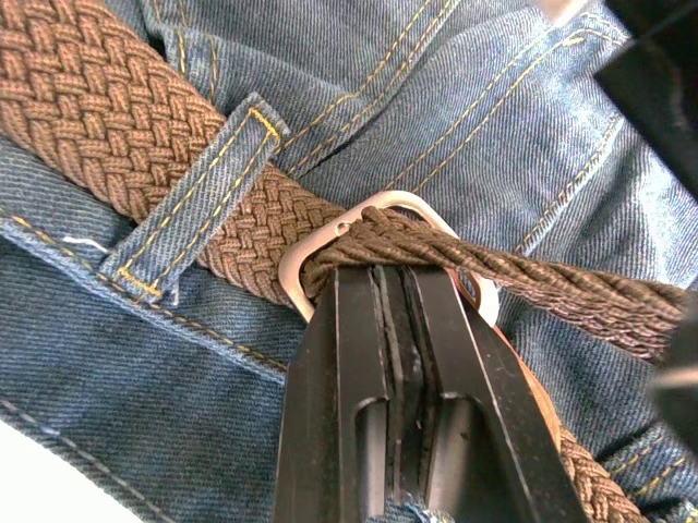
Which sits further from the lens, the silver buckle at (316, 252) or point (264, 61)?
point (264, 61)
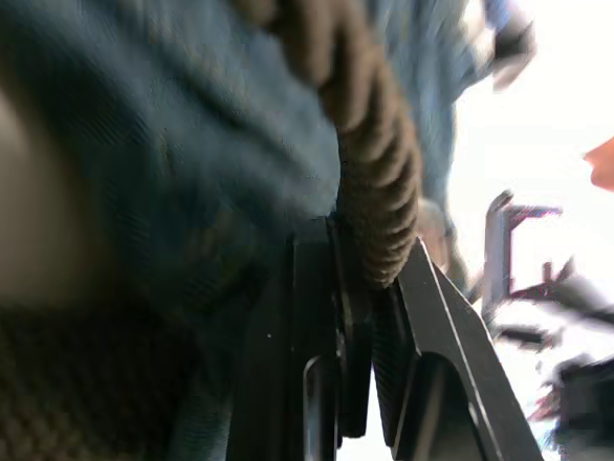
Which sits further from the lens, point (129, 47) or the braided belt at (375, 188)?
point (129, 47)
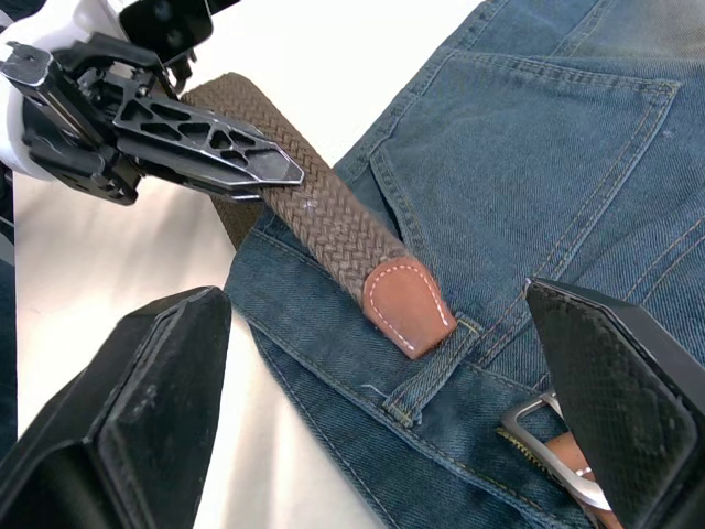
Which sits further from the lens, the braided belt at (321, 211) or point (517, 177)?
point (517, 177)
